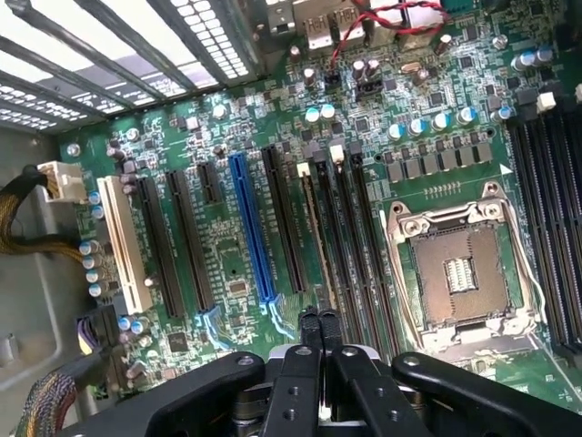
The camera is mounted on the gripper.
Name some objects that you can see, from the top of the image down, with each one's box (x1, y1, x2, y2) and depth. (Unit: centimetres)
green motherboard: [59, 1, 582, 413], 21.5 cm
red wire: [331, 1, 448, 70], 17.7 cm
black expansion slot: [508, 98, 582, 368], 20.4 cm
black expansion slot: [350, 144, 400, 359], 19.8 cm
black expansion slot: [261, 145, 307, 293], 21.3 cm
blue expansion slot: [228, 152, 276, 304], 21.5 cm
black memory slot: [316, 161, 364, 343], 21.8 cm
black expansion slot: [196, 161, 222, 204], 21.4 cm
white power connector: [37, 161, 87, 203], 21.2 cm
black memory slot: [335, 163, 386, 357], 21.2 cm
multicolored cable bundle: [0, 166, 82, 262], 16.7 cm
black expansion slot: [166, 170, 215, 312], 21.7 cm
black expansion slot: [299, 172, 339, 309], 21.9 cm
white expansion slot: [97, 176, 153, 314], 21.6 cm
black expansion slot: [137, 178, 186, 318], 22.2 cm
multicolored cable bundle: [15, 371, 76, 437], 15.6 cm
red wire: [55, 391, 76, 431], 16.1 cm

